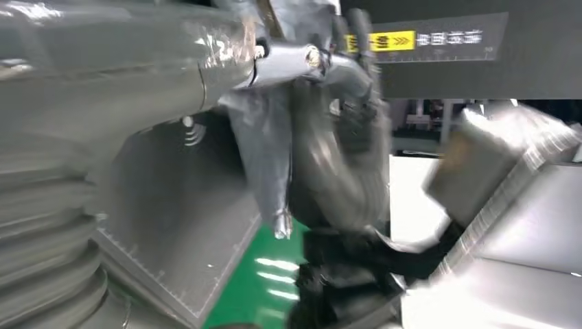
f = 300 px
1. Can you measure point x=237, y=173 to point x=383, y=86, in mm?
208
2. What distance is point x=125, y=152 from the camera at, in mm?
239
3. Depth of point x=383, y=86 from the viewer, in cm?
35.3
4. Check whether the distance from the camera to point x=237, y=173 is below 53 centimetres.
yes
